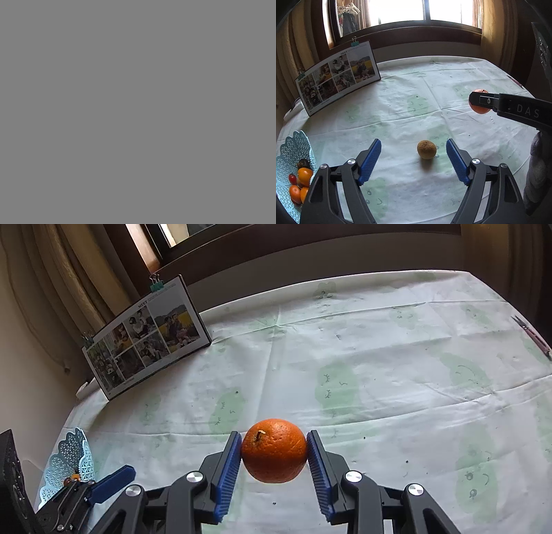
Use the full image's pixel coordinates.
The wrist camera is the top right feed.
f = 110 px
farther from viewpoint the photo calendar @ [339, 76] vs the brown kiwi @ [426, 149]	photo calendar
width (the brown kiwi @ [426, 149]) (inches)	1.0
